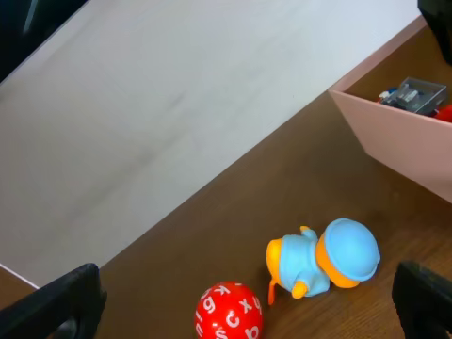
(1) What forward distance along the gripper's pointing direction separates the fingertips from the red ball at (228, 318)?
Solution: Approximately 4.2 in
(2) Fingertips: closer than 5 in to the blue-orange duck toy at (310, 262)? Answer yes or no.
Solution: No
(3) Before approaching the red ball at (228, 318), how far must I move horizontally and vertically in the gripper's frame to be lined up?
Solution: Left: 0.8 in and down: 6.2 in
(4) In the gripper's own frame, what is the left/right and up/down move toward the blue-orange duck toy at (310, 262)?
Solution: Right: 2.1 in and down: 4.9 in
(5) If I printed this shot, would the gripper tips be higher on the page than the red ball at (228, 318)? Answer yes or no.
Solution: Yes
